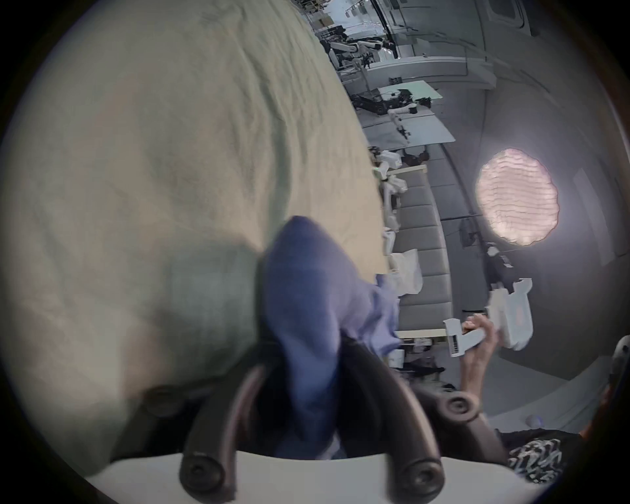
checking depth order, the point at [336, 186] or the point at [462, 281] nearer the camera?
Of the two, the point at [336, 186] and the point at [462, 281], the one nearest the camera is the point at [336, 186].
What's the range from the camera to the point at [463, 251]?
From the viewpoint of this photo, the point at [463, 251] is 4.58 m away.
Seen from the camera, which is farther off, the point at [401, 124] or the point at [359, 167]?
Of the pair the point at [401, 124] and the point at [359, 167], the one farther out is the point at [401, 124].
